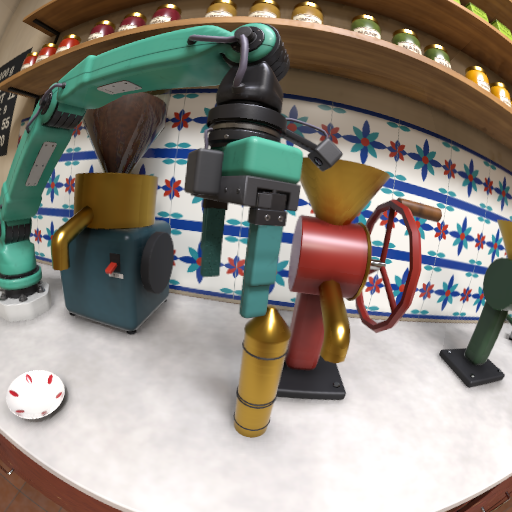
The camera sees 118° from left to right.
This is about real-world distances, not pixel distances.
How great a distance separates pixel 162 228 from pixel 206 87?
1.371 feet

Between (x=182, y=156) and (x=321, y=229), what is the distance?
48.7 centimetres

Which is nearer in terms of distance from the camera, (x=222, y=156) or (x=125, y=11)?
(x=222, y=156)

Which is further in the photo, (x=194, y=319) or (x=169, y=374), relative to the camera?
(x=194, y=319)

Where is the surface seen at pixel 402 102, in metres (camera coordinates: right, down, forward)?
(0.433, -0.454, 0.545)

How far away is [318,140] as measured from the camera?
1.960 ft

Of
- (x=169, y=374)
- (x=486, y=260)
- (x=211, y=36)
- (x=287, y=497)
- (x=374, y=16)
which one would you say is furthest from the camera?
(x=486, y=260)

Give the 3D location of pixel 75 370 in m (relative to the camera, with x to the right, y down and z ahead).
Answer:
(-0.319, 0.202, 0.324)

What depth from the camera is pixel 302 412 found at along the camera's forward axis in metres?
0.337

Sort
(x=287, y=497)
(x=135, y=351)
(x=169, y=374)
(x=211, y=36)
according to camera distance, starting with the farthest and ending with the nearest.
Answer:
(x=135, y=351)
(x=169, y=374)
(x=287, y=497)
(x=211, y=36)

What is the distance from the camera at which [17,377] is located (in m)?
0.234

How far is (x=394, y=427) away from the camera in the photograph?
29.2 cm

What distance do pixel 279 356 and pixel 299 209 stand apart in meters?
0.466

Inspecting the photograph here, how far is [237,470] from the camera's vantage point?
225 millimetres

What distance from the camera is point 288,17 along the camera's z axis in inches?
19.77

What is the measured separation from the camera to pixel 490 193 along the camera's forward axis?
574 millimetres

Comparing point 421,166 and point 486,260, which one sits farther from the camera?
point 486,260

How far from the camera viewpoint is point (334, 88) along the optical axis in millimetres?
557

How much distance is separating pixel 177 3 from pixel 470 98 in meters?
0.953

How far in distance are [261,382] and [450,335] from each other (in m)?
0.716

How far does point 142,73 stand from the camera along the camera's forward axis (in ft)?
0.636

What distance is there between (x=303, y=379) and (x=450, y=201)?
688 mm

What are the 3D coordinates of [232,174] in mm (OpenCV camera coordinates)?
(-17, -58, 171)
